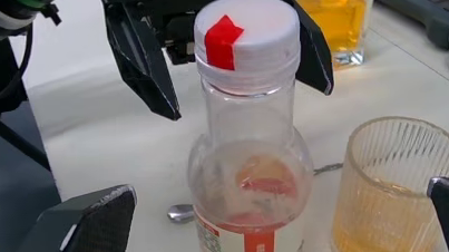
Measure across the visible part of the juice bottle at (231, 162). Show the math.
Real size ≈ 5.5 cm
Endpoints: (189, 162), (310, 162)
Size in the image = 310 - 189 = 121 px
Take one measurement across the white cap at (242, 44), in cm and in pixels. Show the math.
Real size ≈ 3.7 cm
Endpoints: (195, 44), (300, 44)
Size in the image = 300 - 195 = 105 px
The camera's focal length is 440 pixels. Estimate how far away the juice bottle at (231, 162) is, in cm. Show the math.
Depth = focal length × real size / size in the image = 440 × 5.5 / 121 = 20.0 cm
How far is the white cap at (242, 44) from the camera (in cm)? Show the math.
Depth = focal length × real size / size in the image = 440 × 3.7 / 105 = 15.5 cm
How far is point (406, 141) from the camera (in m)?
0.275
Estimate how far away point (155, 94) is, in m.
0.183
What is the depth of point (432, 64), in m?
0.475
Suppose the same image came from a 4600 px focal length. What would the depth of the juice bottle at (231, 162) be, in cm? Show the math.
Depth = focal length × real size / size in the image = 4600 × 5.5 / 121 = 209.1 cm
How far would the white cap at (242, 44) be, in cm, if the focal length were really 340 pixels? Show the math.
Depth = focal length × real size / size in the image = 340 × 3.7 / 105 = 12.0 cm
